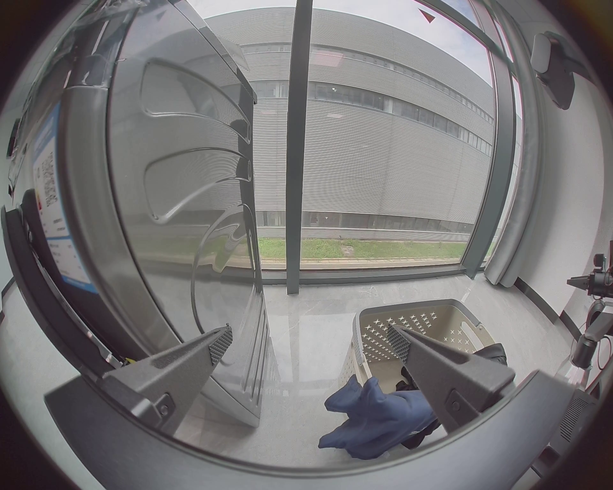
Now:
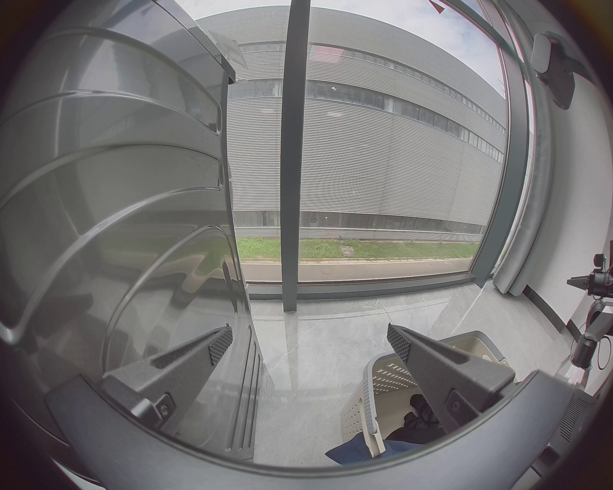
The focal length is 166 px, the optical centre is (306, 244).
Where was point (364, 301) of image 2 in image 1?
[359, 287]
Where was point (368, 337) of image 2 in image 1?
hidden
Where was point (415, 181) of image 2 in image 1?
[403, 179]
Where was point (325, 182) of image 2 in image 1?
[323, 180]
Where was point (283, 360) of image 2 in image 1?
[287, 333]
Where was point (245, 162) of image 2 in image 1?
[256, 163]
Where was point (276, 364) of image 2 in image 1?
[280, 337]
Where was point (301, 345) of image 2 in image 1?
[303, 321]
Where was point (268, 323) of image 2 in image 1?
[273, 304]
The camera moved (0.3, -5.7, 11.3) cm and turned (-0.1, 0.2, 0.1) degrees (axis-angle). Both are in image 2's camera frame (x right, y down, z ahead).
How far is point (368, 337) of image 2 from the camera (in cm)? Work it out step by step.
In image 1: hidden, so can't triangulate
Depth by eye: about 66.1 cm
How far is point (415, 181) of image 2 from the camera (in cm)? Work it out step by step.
In image 1: (403, 179)
Lens distortion: too large to triangulate
Depth by eye: about 69.6 cm
